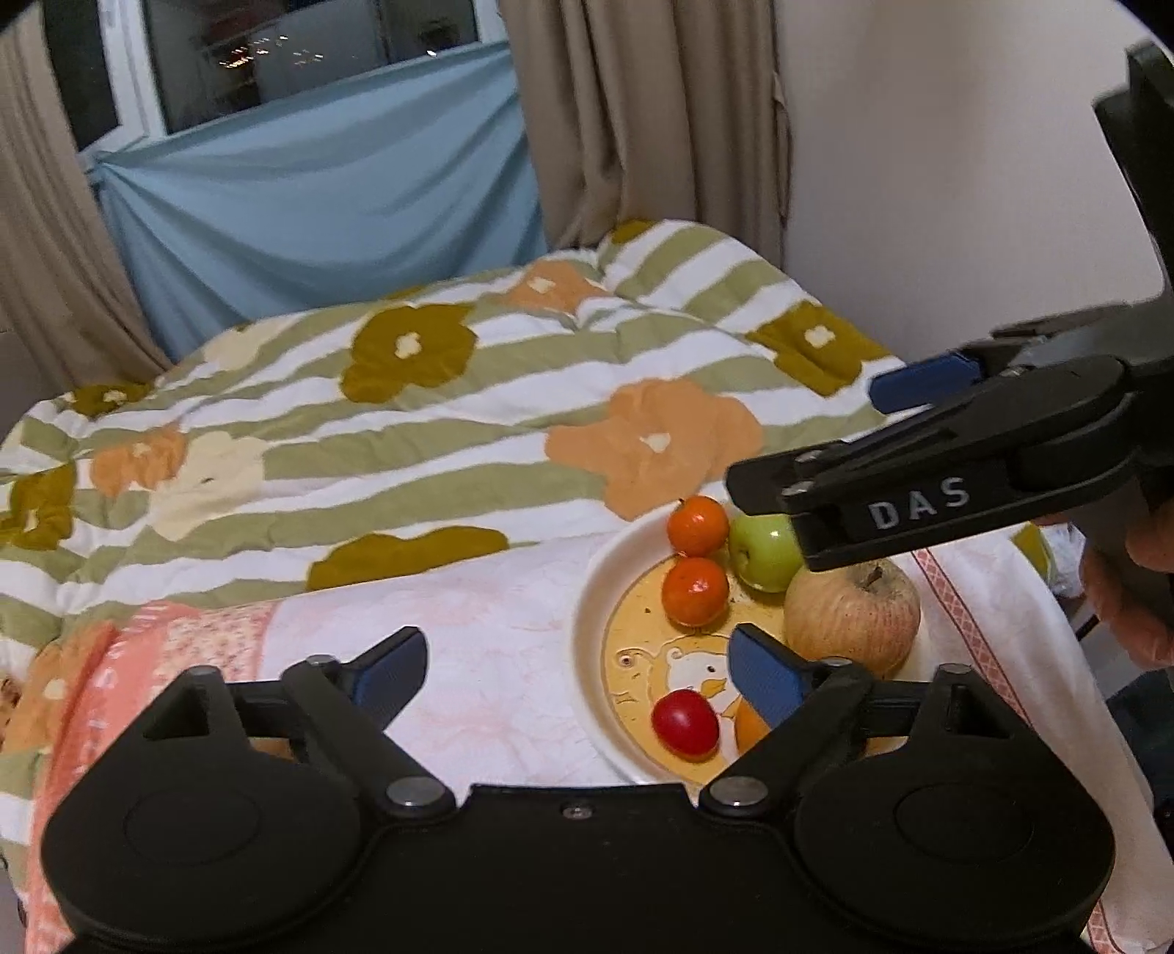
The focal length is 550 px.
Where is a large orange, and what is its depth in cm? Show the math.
Position in the image: (695, 591)
Endpoints: (695, 557), (695, 627)
Size in the image = 627 - 557 = 70 px
Real size ≈ 3.9 cm
Distance from the camera = focal length · real size / size in the image = 550 · 3.9 / 70 = 30.6 cm
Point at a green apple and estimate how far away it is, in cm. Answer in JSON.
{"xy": [764, 548], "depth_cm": 28.7}
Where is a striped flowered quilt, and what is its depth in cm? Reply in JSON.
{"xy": [422, 428], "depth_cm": 75.2}
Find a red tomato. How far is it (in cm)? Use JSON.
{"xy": [682, 717], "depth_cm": 24.1}
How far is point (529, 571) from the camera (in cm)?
35.5
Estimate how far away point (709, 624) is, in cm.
30.3
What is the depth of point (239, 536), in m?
0.672
